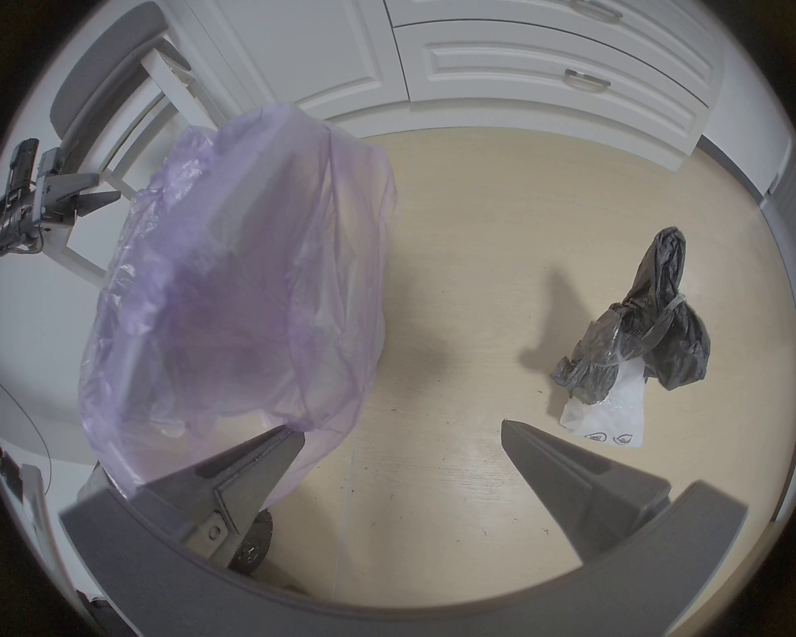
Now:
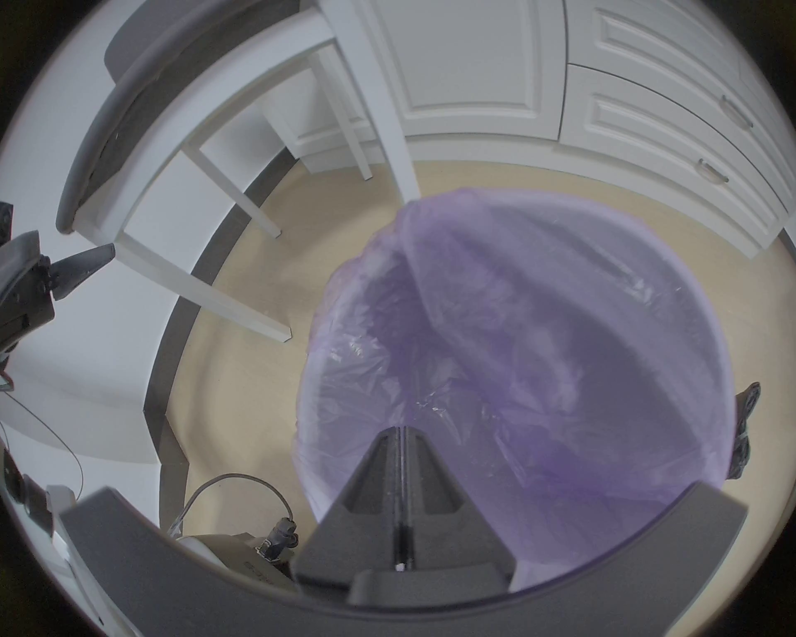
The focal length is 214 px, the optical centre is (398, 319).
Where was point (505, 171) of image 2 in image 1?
[372, 142]
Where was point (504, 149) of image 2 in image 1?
[368, 123]
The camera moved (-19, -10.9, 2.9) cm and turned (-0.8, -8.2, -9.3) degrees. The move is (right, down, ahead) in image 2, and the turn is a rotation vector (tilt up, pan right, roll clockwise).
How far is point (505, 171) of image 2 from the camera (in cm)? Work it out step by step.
In image 1: (372, 142)
Lens distortion: too large to triangulate
Depth ~ 42.9 cm
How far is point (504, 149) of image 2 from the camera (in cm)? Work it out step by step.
In image 1: (368, 123)
Lens distortion: too large to triangulate
Depth ~ 40.3 cm
